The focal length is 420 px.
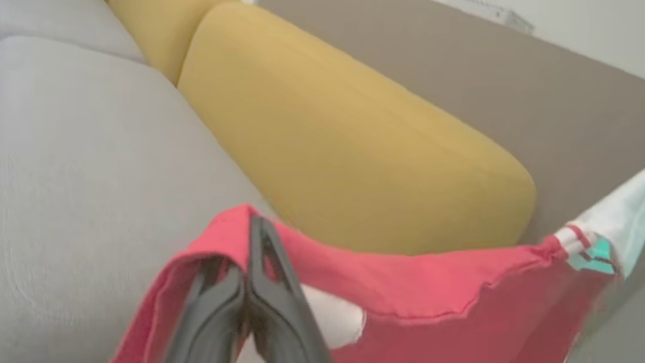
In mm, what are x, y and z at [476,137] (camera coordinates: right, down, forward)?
(281, -81, 839)

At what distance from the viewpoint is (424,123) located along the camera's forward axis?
827 mm

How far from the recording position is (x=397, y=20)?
1.213m

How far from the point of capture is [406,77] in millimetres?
1181

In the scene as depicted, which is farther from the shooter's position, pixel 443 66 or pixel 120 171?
pixel 443 66

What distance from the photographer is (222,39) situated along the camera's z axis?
50.94 inches

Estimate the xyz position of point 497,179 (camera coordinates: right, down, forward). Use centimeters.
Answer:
(28.6, -0.3, 75.8)

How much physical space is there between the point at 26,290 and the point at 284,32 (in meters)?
0.939

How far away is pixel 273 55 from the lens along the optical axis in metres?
1.115

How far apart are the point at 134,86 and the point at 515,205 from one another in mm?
991

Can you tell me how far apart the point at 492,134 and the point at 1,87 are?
3.743ft

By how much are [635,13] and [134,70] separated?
1.312 metres

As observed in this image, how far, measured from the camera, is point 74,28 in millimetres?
1382

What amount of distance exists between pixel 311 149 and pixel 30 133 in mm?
584

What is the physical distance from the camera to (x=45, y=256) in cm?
50.7

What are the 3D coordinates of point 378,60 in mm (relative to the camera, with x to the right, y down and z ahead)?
(154, -346, 1246)

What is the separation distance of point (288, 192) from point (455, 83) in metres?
0.483

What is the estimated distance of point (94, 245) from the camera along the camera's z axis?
0.554m

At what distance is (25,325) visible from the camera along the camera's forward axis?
1.459 ft

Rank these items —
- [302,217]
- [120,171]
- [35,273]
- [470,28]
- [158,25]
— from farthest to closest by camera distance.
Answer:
[158,25] > [470,28] > [302,217] > [120,171] > [35,273]

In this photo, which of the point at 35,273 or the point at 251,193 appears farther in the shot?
the point at 251,193

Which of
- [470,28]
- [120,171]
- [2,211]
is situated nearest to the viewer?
[2,211]

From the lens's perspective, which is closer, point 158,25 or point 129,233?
point 129,233
